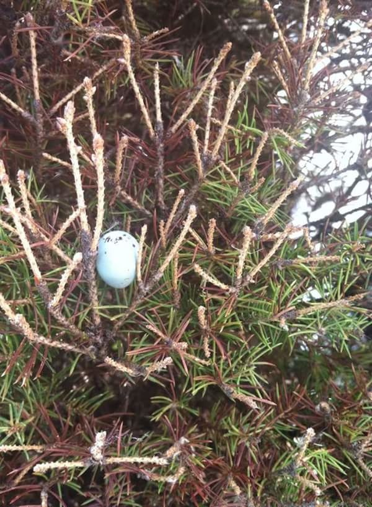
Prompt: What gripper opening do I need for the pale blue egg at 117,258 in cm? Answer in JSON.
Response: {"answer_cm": 1.4}

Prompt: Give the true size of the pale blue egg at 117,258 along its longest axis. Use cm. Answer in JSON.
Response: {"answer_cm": 2.0}

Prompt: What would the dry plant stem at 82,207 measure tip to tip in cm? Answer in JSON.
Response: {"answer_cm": 7.1}

